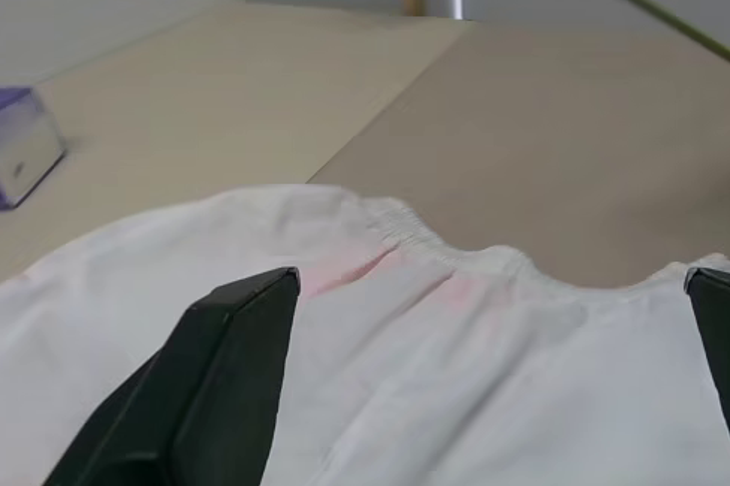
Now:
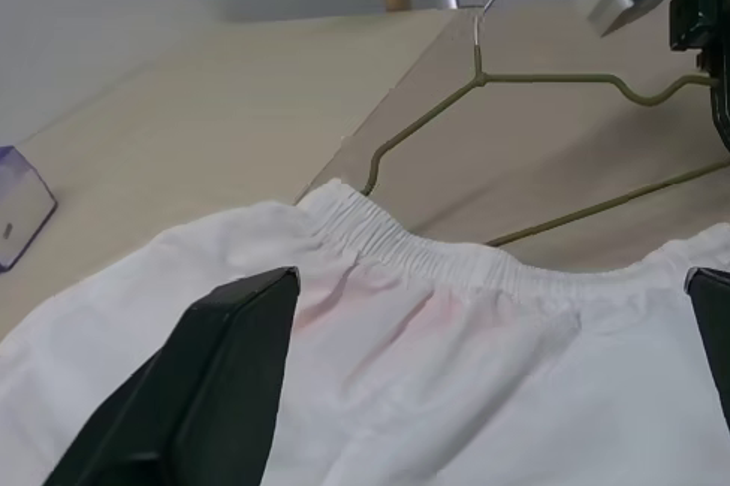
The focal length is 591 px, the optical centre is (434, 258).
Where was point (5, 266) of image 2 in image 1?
[11, 205]
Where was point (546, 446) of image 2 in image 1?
[548, 426]
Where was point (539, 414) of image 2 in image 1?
[542, 398]
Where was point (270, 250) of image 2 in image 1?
[291, 219]
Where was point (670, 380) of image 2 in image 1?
[664, 380]
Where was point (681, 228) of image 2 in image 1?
[678, 248]
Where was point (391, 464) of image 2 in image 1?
[404, 425]
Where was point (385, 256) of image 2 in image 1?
[401, 239]
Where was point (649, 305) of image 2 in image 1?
[649, 312]
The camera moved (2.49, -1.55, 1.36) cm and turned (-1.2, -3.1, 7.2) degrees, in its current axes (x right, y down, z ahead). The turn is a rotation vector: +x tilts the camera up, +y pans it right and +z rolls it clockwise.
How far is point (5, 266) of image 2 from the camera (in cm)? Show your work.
Match in image 1: (11, 205)
Lens distortion: too large to triangulate
Estimated depth ≈ 41.4 cm
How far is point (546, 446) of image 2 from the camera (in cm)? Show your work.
Match in image 1: (548, 426)
Lens distortion: small
Corrected for the turn = (548, 426) rotated by (1.2, 3.1, -7.2) degrees = (600, 397)
Shift in x = 600 − 546 = 54 px
Pixels from centre = 600 − 434 = 166 px
Depth = (focal length × move right − pixels from centre × move ahead) ÷ shift = (591 × 2.49 − 166 × 1.36) ÷ 54 = (1471.59 − 225.76) ÷ 54 = 1245.83 ÷ 54 = 23.1 cm
